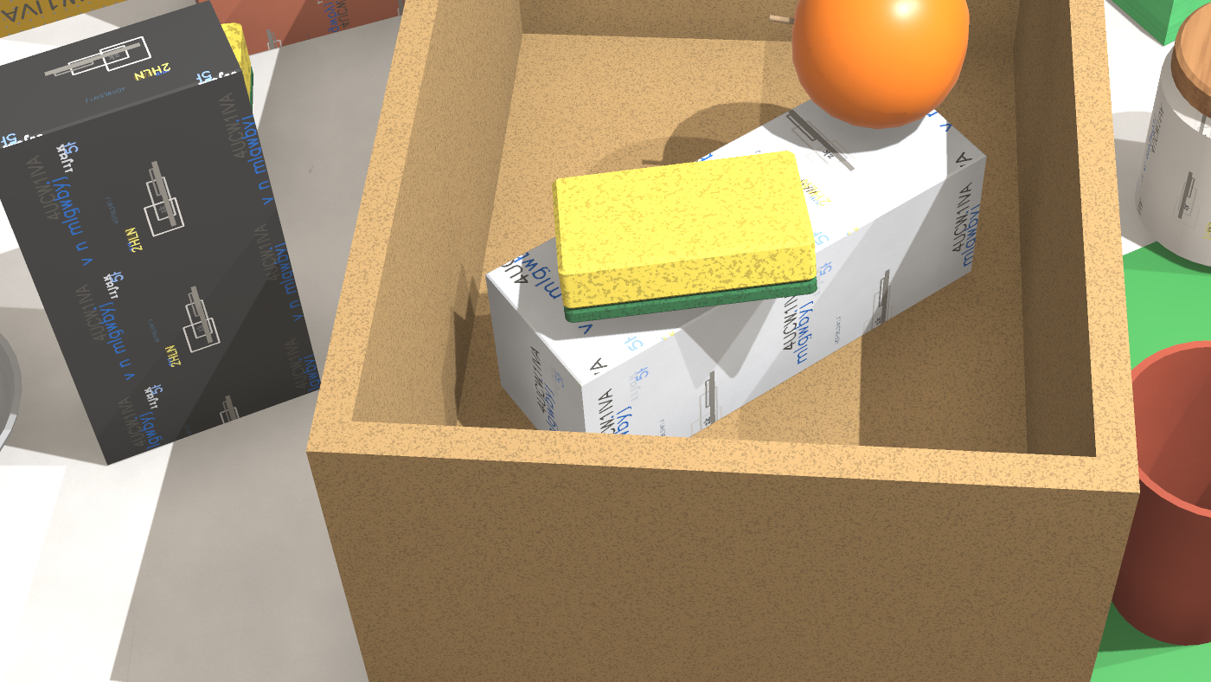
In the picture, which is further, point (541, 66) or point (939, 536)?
point (541, 66)

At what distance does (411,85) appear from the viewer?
0.774 meters

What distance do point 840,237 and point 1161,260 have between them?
172mm

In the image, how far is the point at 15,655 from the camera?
0.830 metres

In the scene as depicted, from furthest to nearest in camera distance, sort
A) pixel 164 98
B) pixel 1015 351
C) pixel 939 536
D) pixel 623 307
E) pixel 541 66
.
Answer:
pixel 541 66 > pixel 1015 351 > pixel 623 307 > pixel 164 98 > pixel 939 536

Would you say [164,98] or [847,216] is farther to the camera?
[847,216]

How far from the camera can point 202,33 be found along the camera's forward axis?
2.521 feet

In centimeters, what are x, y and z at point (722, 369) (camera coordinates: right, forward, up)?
(4.7, 85.4, -1.1)

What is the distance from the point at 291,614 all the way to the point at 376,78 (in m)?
0.298

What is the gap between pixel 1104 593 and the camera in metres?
0.695

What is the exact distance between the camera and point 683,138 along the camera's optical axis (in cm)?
98.1

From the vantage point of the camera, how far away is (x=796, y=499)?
0.670 m

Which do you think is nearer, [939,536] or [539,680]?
[939,536]

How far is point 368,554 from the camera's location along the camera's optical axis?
2.360ft

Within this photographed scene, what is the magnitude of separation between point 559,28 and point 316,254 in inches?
6.75

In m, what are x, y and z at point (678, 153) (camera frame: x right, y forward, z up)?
(0.034, 0.975, 0.086)

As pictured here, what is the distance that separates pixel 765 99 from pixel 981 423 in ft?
0.677

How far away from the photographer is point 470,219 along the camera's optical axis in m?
0.897

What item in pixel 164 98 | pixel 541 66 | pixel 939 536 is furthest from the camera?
pixel 541 66

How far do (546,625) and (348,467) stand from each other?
0.354 ft

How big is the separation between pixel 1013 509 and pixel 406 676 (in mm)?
245

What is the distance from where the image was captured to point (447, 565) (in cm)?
72.0

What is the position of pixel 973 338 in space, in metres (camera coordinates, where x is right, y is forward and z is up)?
(0.156, 0.900, 0.001)
